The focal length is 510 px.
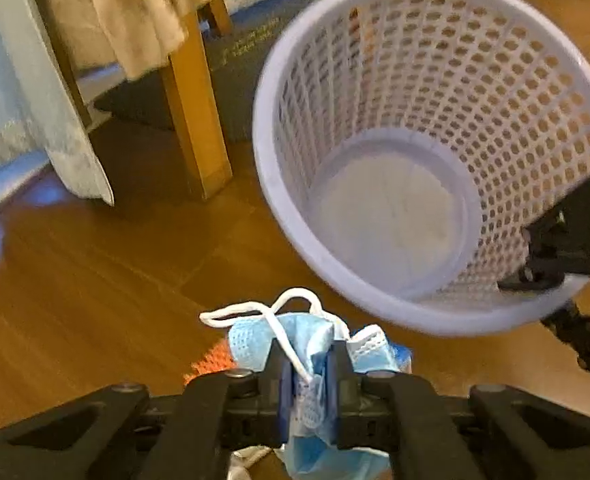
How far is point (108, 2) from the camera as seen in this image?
16.19 inches

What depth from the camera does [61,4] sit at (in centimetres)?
48.3

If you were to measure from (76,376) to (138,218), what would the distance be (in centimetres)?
22.8

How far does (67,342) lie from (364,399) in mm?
463

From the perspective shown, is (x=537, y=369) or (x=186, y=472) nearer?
(x=186, y=472)

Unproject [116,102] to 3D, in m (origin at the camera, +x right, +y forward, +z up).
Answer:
(-0.325, 0.858, 0.247)

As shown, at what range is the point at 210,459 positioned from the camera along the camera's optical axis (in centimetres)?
6.9

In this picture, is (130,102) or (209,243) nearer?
(209,243)

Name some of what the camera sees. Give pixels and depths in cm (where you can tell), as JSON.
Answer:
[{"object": "tilted lavender mesh waste basket", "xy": [434, 149]}, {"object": "crumpled blue face mask", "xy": [318, 347], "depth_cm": 12.9}]

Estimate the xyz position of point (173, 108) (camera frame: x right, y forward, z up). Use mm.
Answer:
(-134, 537, 143)

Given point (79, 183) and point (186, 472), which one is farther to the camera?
point (79, 183)

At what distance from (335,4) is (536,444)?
299 mm

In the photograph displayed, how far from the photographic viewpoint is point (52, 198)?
67.7cm

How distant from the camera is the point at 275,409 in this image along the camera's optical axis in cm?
9.5

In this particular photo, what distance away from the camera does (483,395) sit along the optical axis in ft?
0.290

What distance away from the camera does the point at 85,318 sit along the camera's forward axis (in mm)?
503

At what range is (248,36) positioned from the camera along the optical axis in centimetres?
97.8

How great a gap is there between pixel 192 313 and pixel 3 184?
1.444 ft
